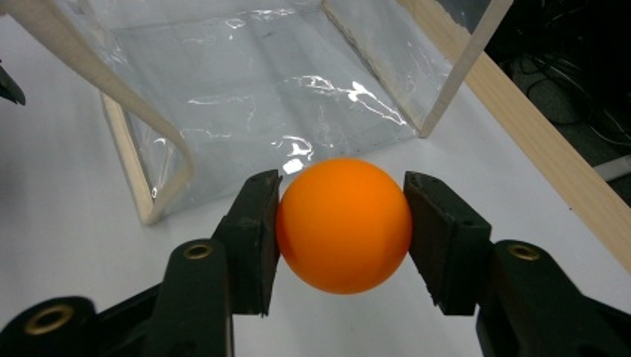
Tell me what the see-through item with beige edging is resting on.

It is resting on a plain whitish surface.

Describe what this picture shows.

A black two-jawed gripper holds an orange ball in front of a clear plastic container with beige edging.

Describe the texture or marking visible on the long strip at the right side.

It has a light, natural wood grain.

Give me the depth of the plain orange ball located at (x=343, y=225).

0.081 metres

